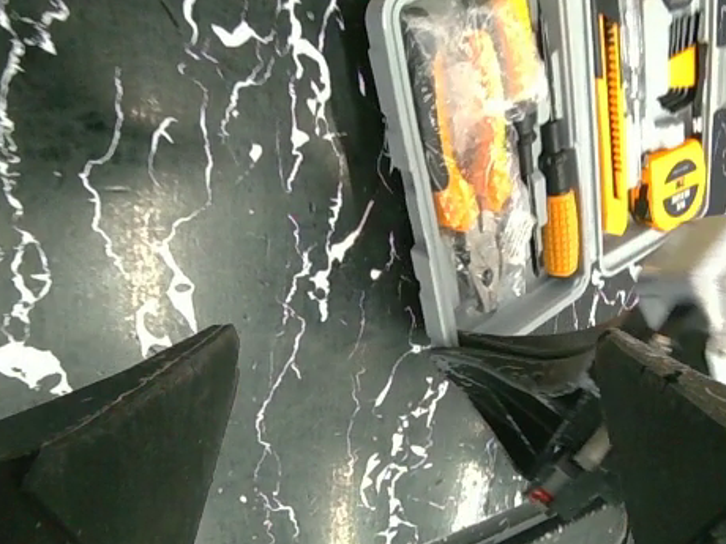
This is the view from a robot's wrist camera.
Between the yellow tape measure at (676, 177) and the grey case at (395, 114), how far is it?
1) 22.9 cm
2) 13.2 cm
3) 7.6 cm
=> 1)
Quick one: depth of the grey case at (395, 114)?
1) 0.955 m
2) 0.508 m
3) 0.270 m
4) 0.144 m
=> 3)
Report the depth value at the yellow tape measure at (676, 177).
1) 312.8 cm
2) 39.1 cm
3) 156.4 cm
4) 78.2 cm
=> 2)
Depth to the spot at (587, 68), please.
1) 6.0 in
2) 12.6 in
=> 2)
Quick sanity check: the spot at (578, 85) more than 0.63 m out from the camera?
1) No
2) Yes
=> 1)
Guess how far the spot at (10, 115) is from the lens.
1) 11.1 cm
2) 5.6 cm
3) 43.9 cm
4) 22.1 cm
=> 4)
